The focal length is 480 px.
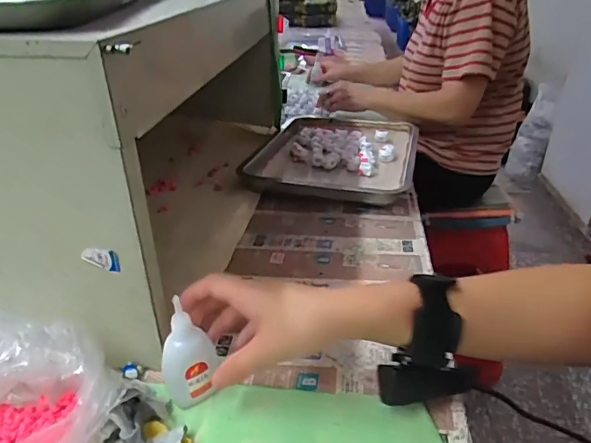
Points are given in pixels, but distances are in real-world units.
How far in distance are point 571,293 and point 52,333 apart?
1.303ft

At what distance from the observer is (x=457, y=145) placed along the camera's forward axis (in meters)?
0.878

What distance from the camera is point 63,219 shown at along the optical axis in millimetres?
396

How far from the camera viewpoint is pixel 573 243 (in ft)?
4.798

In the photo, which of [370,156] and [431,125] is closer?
[370,156]

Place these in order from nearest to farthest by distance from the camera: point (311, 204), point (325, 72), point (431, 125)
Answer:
point (311, 204), point (431, 125), point (325, 72)

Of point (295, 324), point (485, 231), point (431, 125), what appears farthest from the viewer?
point (485, 231)

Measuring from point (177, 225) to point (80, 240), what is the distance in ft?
0.836

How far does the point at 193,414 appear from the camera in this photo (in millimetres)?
389

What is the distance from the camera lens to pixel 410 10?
2098 millimetres

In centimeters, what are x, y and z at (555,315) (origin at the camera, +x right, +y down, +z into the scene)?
(19.0, 6.9, 33.9)

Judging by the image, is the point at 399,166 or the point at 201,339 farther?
the point at 399,166

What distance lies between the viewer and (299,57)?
140.1cm

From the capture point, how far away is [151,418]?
0.382m

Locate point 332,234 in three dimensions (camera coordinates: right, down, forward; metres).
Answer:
(0.048, 0.017, 0.615)

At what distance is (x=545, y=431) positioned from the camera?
41.94 inches

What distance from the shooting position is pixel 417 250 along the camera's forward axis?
0.570 m

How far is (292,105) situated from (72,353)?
742 mm

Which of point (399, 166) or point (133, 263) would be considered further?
point (399, 166)

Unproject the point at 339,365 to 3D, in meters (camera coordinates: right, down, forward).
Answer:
(0.040, 0.129, 0.425)

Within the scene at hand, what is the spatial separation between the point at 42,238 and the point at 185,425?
19.6 cm

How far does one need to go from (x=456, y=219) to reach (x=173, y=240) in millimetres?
598

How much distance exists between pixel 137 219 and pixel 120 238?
0.027 metres
